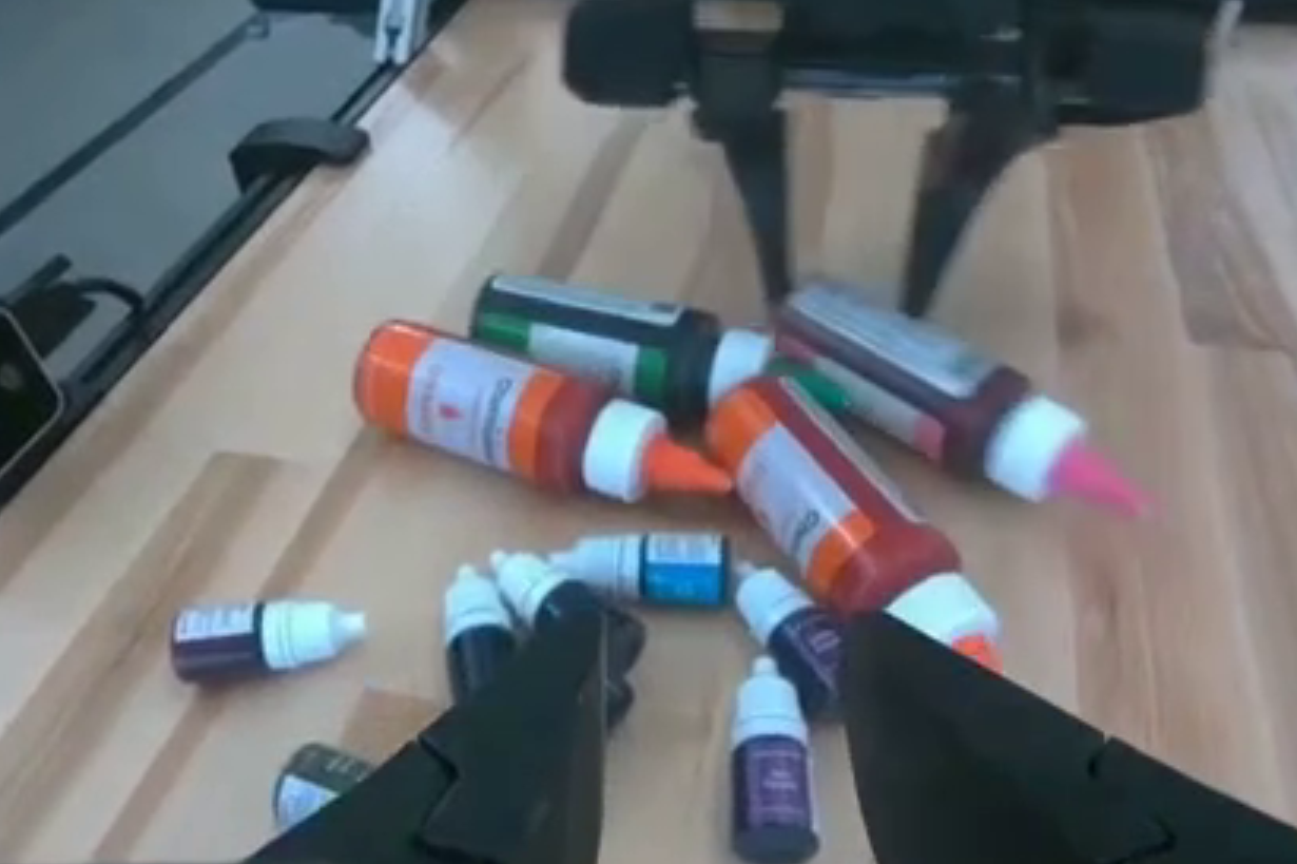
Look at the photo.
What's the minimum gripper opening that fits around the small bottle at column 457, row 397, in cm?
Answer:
3.1 cm.
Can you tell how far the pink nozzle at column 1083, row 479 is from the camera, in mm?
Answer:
297 mm.
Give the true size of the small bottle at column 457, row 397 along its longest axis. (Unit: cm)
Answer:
11.9 cm.
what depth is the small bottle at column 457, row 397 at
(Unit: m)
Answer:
0.302 m.
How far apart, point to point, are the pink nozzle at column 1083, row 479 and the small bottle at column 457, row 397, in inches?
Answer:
7.2 in.
